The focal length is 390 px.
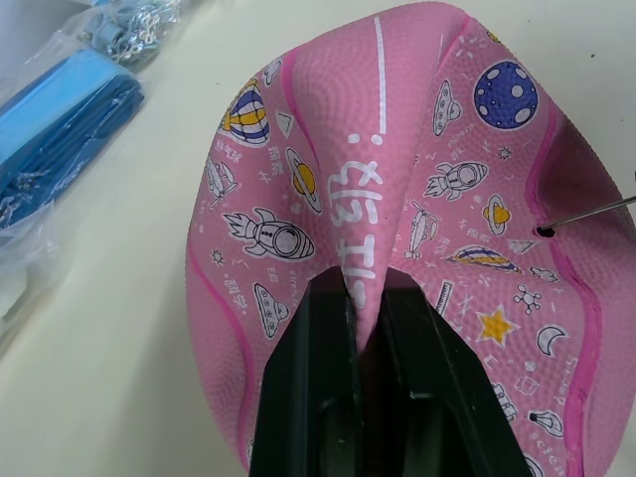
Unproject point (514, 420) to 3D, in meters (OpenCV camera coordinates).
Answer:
(0.052, 0.049, 0.103)

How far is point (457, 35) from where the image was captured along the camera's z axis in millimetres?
118

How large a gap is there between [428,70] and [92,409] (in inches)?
11.03

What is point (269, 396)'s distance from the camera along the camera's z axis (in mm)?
61

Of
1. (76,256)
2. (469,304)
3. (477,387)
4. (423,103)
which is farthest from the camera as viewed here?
(76,256)

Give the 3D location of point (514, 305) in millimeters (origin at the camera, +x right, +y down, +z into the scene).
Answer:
(58, 20, 114)

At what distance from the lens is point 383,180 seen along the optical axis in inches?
2.92

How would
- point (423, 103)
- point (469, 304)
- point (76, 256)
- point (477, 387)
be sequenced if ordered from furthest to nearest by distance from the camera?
point (76, 256) > point (469, 304) > point (423, 103) > point (477, 387)

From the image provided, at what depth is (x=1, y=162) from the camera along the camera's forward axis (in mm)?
329

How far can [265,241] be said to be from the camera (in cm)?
12.6

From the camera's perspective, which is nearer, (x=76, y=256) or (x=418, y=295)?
(x=418, y=295)

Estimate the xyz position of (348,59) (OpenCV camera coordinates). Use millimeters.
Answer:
(7, -39, 85)

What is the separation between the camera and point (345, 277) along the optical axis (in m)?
0.073

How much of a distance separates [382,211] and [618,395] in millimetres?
98

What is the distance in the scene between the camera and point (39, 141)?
34.3 cm

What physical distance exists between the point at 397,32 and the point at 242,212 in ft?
0.228

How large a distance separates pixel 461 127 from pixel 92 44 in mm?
458

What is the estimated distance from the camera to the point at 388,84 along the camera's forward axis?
0.081 metres

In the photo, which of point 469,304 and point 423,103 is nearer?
point 423,103

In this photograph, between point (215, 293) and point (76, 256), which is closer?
point (215, 293)

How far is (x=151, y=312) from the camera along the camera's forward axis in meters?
0.270

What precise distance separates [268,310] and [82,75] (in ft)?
1.270

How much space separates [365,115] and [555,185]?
9.5 cm
